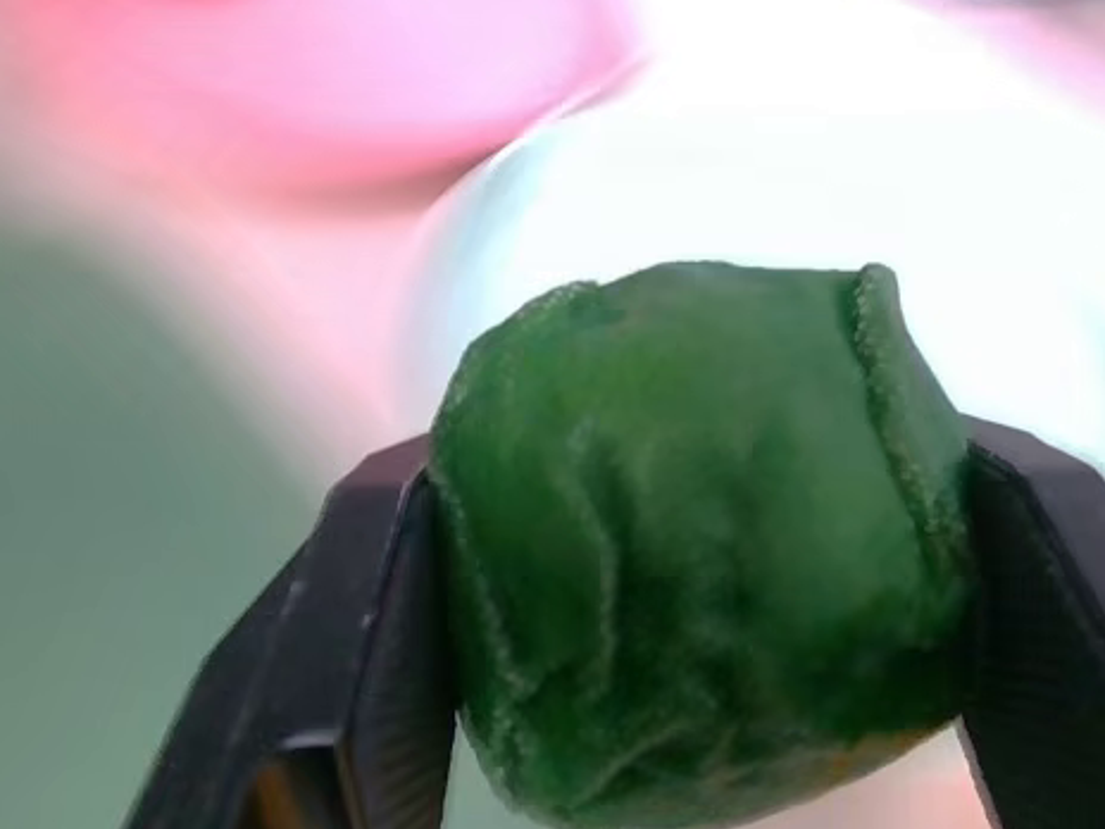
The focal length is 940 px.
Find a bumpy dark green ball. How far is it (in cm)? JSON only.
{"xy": [698, 463], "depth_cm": 7.1}
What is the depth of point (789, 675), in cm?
7.0
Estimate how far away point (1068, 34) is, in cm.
39.0
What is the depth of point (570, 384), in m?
0.075
